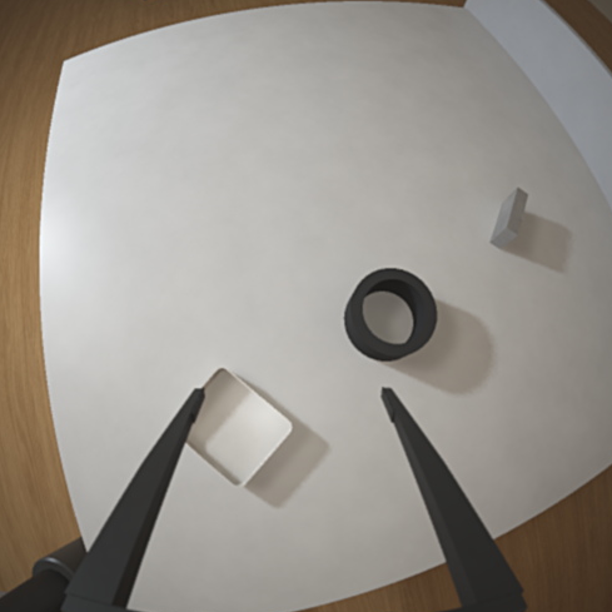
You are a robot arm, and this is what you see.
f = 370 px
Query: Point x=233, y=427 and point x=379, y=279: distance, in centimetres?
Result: 24.1
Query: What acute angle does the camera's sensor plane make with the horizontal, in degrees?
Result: 16
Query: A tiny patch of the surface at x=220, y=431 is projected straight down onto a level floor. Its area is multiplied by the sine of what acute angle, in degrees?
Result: 90
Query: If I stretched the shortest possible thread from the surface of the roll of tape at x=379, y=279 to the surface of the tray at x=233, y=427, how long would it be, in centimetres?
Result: 11.7
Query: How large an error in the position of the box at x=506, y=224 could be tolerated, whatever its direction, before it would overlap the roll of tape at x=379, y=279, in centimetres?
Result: 15.8
